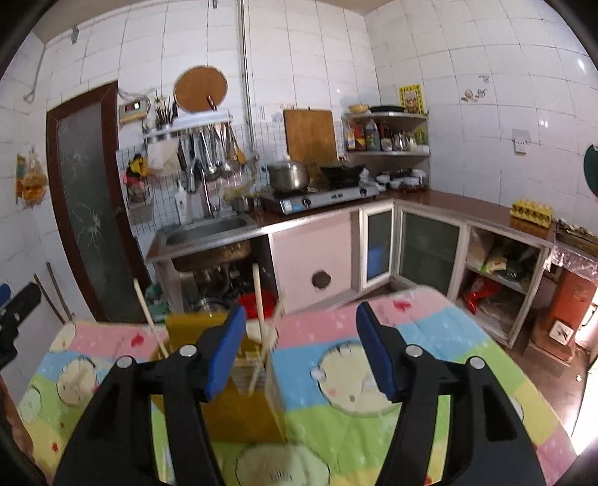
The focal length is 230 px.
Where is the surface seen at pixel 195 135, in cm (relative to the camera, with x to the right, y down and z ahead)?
(-66.4, -69.9, 123.4)

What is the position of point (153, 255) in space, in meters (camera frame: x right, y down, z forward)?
(-0.677, 0.045, 0.913)

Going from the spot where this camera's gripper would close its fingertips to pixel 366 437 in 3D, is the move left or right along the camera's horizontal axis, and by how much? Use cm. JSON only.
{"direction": "right", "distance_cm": 8.3}

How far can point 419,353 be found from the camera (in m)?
0.07

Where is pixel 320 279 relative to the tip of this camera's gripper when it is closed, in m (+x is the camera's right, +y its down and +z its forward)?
(0.129, 0.179, 1.314)

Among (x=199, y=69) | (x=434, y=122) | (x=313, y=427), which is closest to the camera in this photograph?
(x=313, y=427)

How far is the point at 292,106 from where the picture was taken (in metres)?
1.53

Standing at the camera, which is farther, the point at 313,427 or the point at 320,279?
the point at 320,279

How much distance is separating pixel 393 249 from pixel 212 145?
1.45m

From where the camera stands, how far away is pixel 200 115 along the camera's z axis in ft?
4.04

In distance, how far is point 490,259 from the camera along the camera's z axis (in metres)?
1.02

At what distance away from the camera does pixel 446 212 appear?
44.65 inches

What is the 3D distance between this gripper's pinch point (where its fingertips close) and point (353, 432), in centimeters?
23.6

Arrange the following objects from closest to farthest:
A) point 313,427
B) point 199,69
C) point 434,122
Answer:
1. point 313,427
2. point 199,69
3. point 434,122

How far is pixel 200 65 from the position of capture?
1118 mm

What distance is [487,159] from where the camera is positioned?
3.886 feet

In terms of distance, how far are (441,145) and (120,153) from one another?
2.38 m

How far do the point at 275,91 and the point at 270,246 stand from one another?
1181 millimetres

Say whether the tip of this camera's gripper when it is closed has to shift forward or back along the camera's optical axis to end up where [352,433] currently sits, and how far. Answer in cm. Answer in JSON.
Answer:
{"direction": "forward", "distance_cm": 9.0}

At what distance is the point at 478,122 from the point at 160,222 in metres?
2.40

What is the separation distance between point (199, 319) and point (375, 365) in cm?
22.3

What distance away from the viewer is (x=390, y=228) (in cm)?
154.5

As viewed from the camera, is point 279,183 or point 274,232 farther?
point 279,183

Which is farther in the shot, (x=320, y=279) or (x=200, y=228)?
(x=320, y=279)

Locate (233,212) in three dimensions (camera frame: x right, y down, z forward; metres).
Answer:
(-0.450, -0.223, 1.497)

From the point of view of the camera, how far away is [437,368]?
0.06m

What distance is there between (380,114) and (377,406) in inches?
74.32
